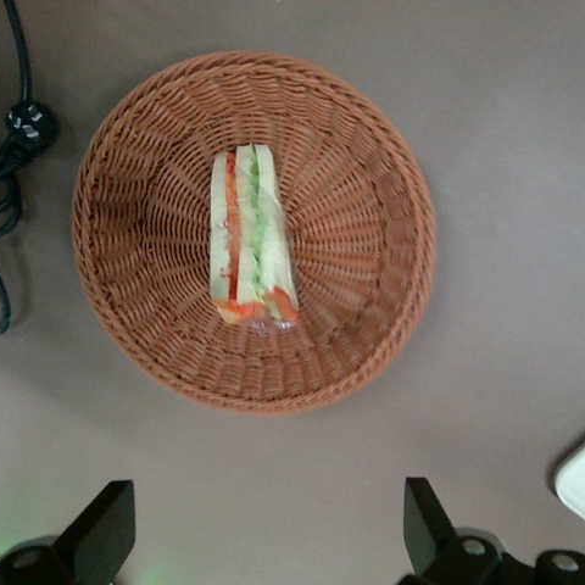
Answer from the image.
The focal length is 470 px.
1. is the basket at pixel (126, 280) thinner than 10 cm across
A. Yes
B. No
B
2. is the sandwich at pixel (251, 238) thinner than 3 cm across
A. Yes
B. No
B
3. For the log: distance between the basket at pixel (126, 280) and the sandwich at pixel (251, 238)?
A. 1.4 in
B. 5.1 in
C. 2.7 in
B
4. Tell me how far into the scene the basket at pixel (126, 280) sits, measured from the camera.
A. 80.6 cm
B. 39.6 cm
B
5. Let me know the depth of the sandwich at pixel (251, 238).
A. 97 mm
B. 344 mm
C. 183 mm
B
